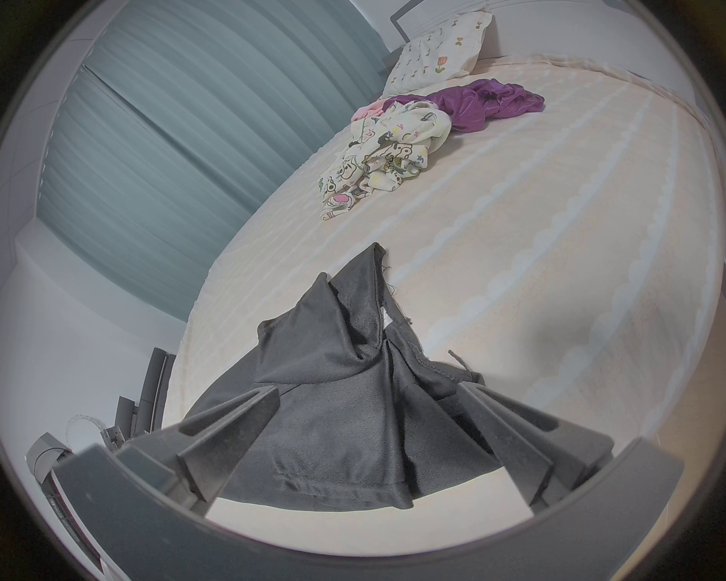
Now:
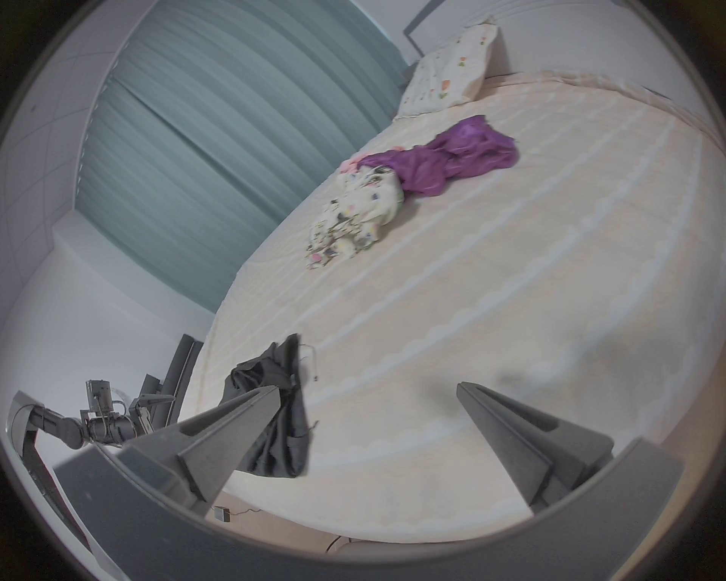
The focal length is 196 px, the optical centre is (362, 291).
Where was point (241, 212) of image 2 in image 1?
[212, 204]
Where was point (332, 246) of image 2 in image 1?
[362, 184]
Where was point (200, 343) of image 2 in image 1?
[172, 355]
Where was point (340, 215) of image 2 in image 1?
[384, 137]
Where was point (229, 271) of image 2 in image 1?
[200, 272]
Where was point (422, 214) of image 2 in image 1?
[471, 143]
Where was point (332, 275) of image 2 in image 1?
[370, 212]
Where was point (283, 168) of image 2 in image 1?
[259, 154]
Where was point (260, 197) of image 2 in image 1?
[233, 186]
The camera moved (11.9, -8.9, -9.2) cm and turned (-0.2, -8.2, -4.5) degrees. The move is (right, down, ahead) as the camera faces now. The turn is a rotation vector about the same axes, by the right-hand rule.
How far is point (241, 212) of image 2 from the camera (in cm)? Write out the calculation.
Same point in image 1: (212, 204)
Lens distortion: too large to triangulate
Depth ≈ 150.4 cm
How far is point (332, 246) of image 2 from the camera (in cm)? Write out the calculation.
Same point in image 1: (362, 184)
Lens distortion: too large to triangulate
Depth ≈ 39.7 cm
